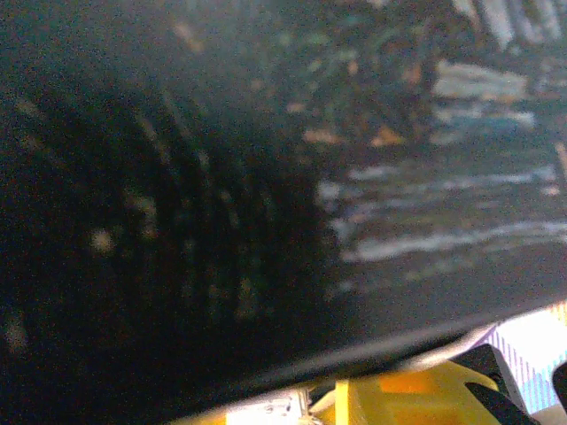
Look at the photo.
Depth to pixel (446, 390), please.

6.0cm.

